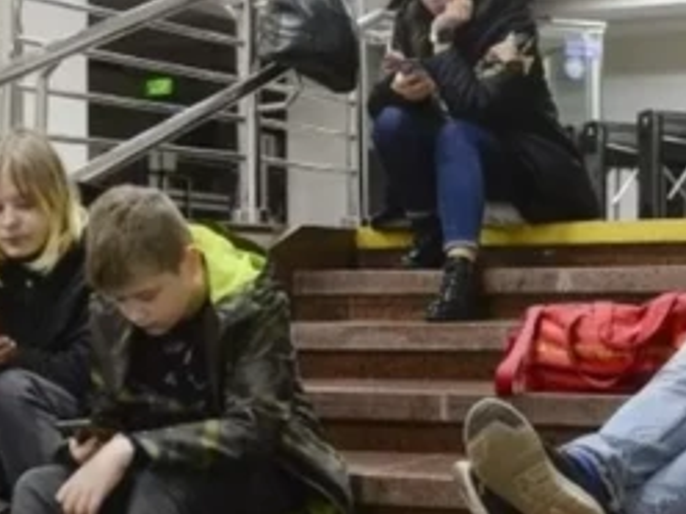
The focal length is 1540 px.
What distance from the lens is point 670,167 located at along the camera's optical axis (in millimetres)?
6917

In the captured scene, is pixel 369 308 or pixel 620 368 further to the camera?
pixel 369 308

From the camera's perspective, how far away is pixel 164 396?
2780 millimetres

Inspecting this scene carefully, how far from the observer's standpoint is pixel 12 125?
144 inches

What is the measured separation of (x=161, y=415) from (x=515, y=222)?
150 cm

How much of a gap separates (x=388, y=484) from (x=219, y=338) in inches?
18.7

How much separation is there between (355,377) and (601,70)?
9.87 meters

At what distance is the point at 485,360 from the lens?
3.53 meters

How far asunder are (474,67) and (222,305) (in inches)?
50.3

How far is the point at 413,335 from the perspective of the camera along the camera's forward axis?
3610mm

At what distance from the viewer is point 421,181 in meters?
3.96

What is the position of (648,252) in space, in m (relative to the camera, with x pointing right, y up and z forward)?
(0.76, 0.01, 3.81)

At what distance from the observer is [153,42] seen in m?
12.8

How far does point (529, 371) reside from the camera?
3.13 meters

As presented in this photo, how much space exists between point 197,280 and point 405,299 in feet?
4.18

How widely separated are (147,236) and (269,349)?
0.32m

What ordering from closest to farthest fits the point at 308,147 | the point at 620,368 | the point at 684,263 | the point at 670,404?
the point at 670,404, the point at 620,368, the point at 684,263, the point at 308,147

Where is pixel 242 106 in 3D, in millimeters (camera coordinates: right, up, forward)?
(-278, 421, 4373)

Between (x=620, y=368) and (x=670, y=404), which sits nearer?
(x=670, y=404)

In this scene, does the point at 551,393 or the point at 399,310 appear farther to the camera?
the point at 399,310

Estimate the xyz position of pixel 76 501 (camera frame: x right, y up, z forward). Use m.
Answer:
(-0.44, -0.40, 2.61)

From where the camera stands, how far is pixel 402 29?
4.01 m

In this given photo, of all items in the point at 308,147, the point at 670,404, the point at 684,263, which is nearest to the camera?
the point at 670,404
